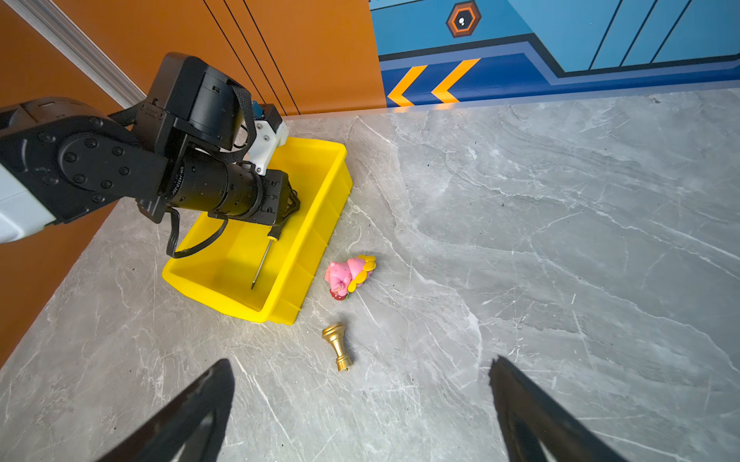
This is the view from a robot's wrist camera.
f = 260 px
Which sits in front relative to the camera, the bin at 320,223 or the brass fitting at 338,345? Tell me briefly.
the brass fitting
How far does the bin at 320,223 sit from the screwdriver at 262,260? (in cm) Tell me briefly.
Just about 11.1 cm.
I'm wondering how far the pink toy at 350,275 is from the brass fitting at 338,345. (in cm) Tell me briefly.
I'd say 7.5 cm.
